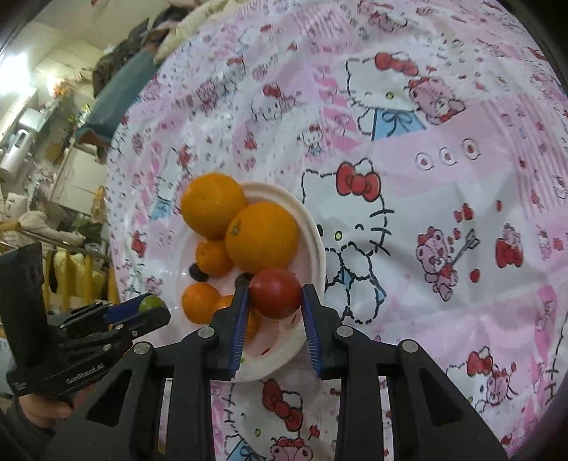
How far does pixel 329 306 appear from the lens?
0.516 feet

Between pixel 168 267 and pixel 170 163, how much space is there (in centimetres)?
18.7

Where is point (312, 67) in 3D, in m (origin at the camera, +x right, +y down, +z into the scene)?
(0.050, -0.226, 0.227)

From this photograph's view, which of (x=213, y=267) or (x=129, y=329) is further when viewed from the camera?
(x=213, y=267)

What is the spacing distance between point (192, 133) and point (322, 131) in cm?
23.6

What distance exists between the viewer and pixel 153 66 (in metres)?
0.483

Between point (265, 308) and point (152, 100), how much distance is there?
0.528m

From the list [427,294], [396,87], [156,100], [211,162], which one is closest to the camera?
[427,294]

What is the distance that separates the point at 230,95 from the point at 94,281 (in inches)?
72.01

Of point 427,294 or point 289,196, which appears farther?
point 289,196

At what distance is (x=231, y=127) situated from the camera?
255 mm

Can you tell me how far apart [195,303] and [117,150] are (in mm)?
424

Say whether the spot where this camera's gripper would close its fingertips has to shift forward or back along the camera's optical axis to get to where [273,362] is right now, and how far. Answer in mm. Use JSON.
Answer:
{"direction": "forward", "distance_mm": 20}

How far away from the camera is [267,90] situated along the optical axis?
22.9 cm

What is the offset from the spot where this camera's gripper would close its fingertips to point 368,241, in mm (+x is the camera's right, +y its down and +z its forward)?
(66, -33, 18)

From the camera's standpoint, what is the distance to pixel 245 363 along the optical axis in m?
0.168

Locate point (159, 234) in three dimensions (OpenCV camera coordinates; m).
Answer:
(-0.171, -0.003, 0.291)

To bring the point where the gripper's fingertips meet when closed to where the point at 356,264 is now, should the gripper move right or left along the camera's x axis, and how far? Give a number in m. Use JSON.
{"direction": "right", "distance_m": 0.059}

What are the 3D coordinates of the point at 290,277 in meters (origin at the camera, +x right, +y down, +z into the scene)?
(0.009, 0.024, 0.124)

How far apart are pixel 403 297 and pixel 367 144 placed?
127 mm

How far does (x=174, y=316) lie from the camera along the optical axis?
0.227 m

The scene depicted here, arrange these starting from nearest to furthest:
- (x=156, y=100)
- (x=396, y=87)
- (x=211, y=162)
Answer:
(x=396, y=87)
(x=211, y=162)
(x=156, y=100)

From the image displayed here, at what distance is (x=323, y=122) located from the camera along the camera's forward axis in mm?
198

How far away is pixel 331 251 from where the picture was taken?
0.543 ft

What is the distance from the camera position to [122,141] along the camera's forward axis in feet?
1.231

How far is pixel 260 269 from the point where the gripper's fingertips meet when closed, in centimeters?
4.5

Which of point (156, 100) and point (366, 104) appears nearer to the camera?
point (366, 104)
